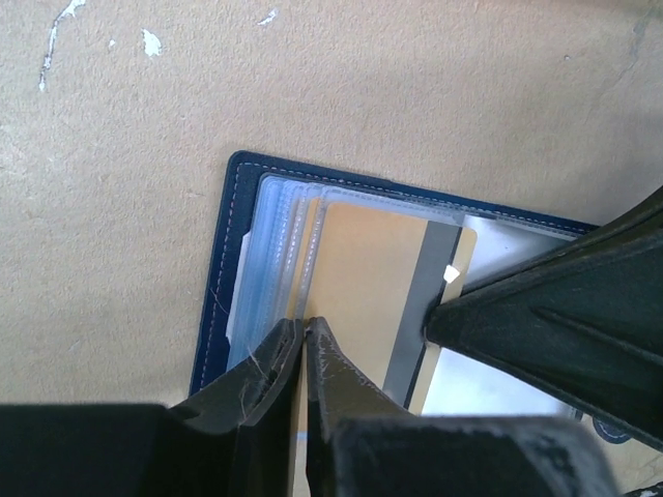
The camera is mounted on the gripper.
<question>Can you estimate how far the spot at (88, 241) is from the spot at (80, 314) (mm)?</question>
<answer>About 24 millimeters</answer>
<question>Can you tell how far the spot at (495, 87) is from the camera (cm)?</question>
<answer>About 16.8 centimeters</answer>
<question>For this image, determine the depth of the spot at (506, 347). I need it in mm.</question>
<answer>About 154 millimeters</answer>
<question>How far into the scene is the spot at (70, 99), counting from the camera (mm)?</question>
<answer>About 130 millimeters</answer>
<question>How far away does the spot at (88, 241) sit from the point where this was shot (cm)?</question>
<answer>About 13.9 centimeters</answer>
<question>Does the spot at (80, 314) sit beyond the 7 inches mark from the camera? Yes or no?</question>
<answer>No</answer>
